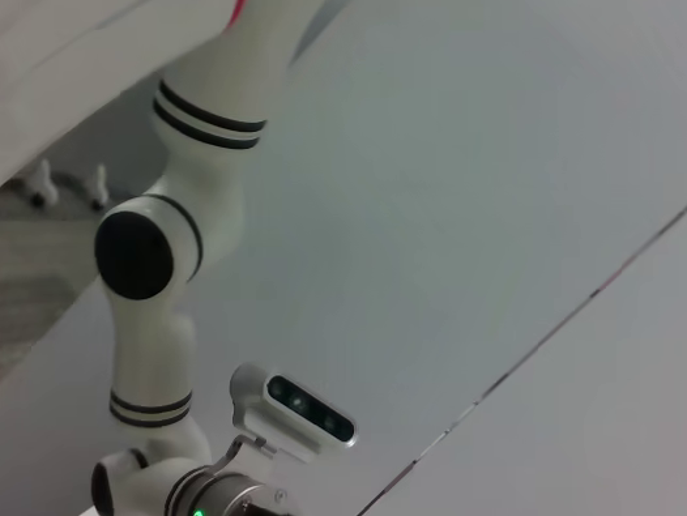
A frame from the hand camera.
Nearer to camera: the spot at <5, 169>, or the spot at <344, 340>?
Answer:
spot at <5, 169>
What's the difference between how far the spot at <430, 355> is and how far the spot at <13, 73> is from the camera? In meters, please.
Answer:
0.58
Check: the spot at <463, 504> nearer than 2 m to camera? Write 1 for yes and 0 for no.
Answer:
1
What depth would a depth sensor at the camera report for the spot at <388, 33>? In meters, please.
Answer:
0.86
